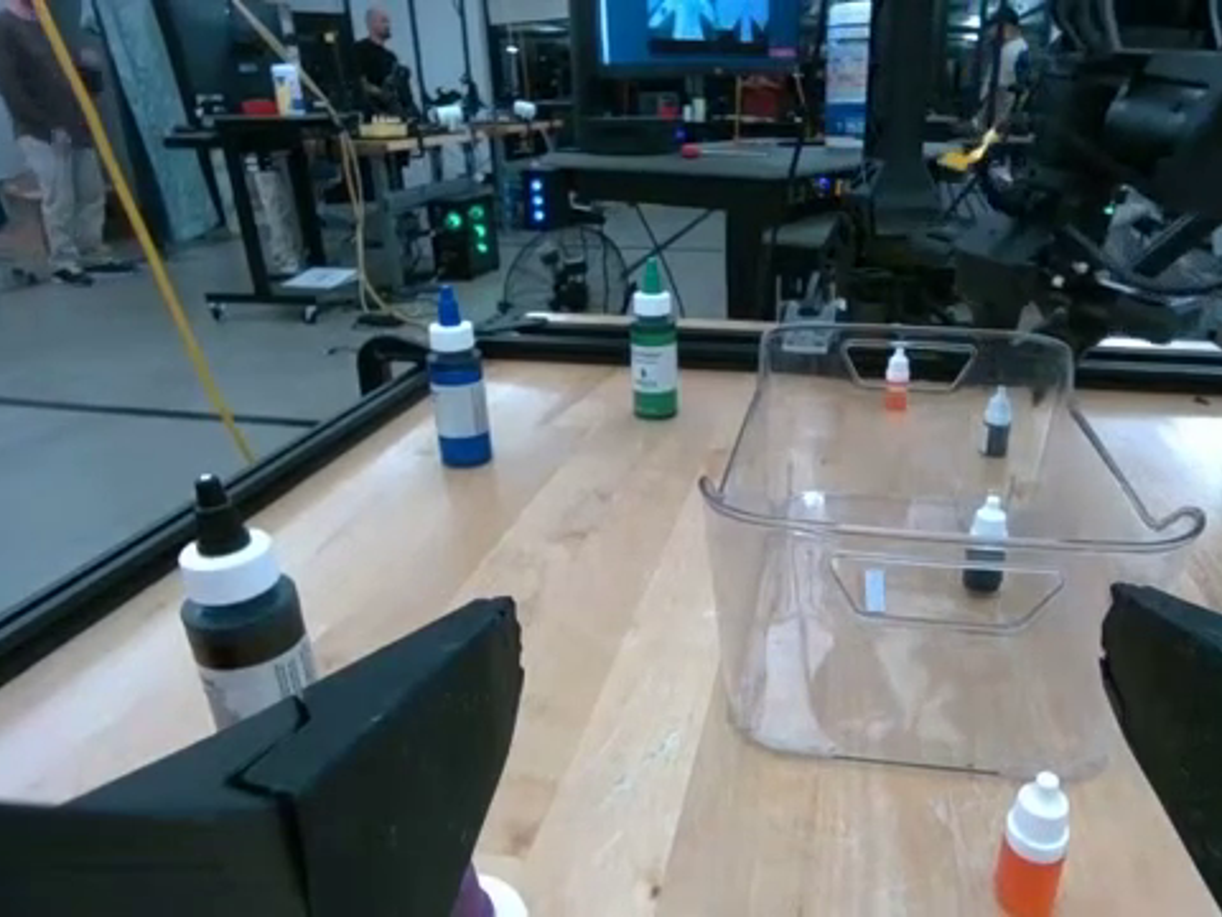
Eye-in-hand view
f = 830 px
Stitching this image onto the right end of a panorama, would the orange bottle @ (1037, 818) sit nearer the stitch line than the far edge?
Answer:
no
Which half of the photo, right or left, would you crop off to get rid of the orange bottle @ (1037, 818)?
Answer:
right
